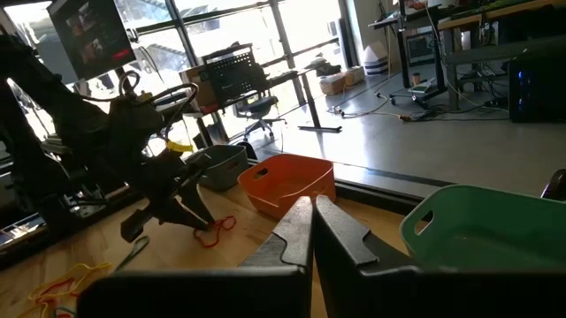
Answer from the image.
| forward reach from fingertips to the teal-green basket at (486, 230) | 14.0 cm |
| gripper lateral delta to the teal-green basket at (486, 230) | 18.3 cm to the right |
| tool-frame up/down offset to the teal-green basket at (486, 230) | 10.7 cm down |
